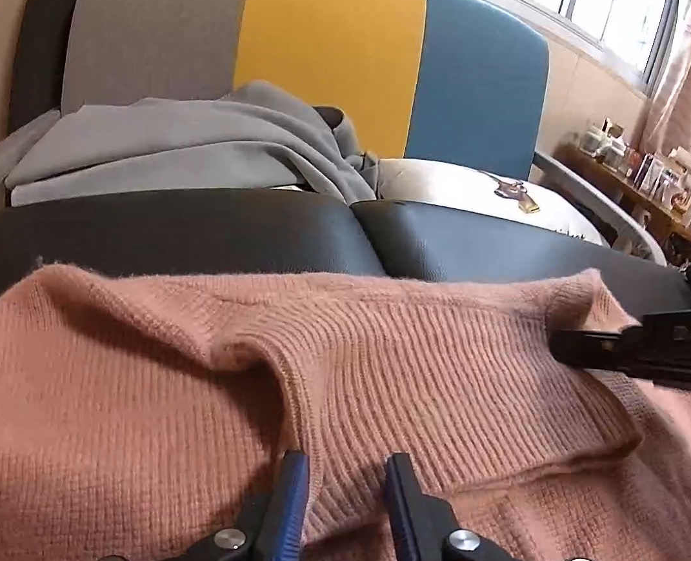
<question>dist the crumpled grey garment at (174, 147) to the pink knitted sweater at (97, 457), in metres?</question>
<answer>Just about 0.513 m.</answer>
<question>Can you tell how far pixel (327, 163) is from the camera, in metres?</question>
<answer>That's 0.636 m.</answer>
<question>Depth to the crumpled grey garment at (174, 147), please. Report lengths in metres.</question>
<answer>I'd estimate 0.523 m.</answer>
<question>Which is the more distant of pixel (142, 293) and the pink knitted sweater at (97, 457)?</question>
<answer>pixel (142, 293)</answer>
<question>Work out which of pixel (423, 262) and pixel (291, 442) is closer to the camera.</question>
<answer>I'd say pixel (291, 442).</answer>
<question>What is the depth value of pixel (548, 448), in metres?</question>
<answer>The camera is 0.141 m from pixel (548, 448).</answer>
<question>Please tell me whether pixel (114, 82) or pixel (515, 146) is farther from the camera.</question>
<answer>Pixel (515, 146) is deeper.</answer>
